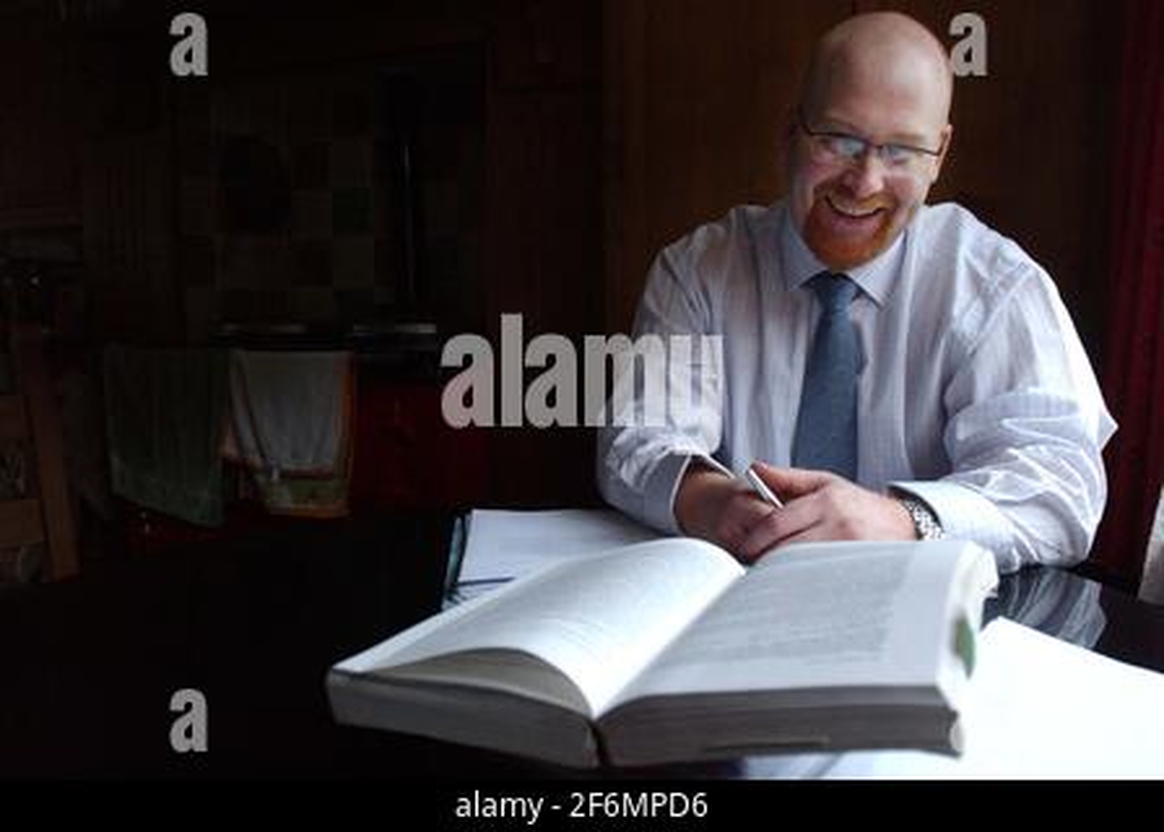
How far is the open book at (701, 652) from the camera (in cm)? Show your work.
Edges: (330, 669), (975, 669)
Physical size ≈ 28.8 cm
Apparent size = 975 - 330 = 645 px
Focal length ≈ 990 px
Depth = focal length * physical size / apparent size = 990 * 28.8 / 645 = 44.2 cm
